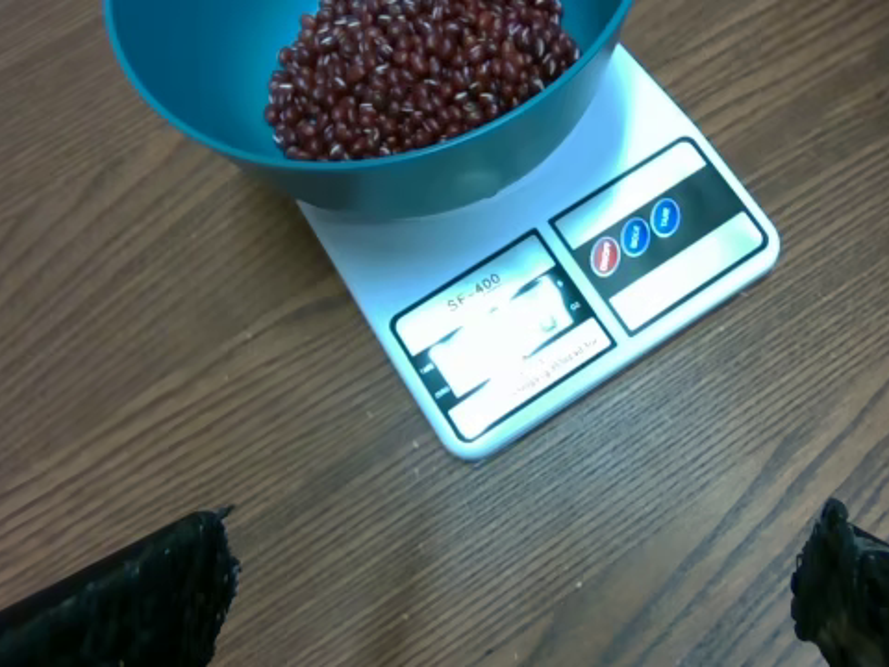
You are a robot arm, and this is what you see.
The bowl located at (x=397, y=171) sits 10.5cm from the gripper's fingertips.
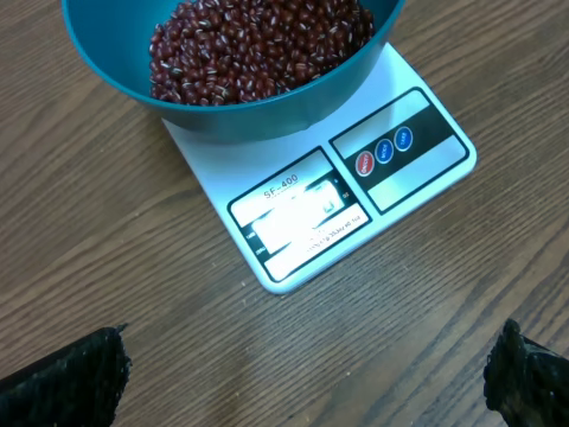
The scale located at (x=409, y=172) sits 15.9cm from the gripper's fingertips.
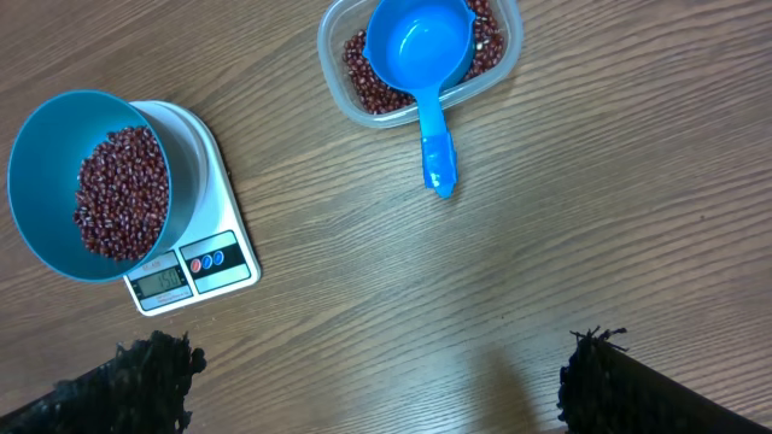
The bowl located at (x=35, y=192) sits 43.0cm from the gripper's fingertips.
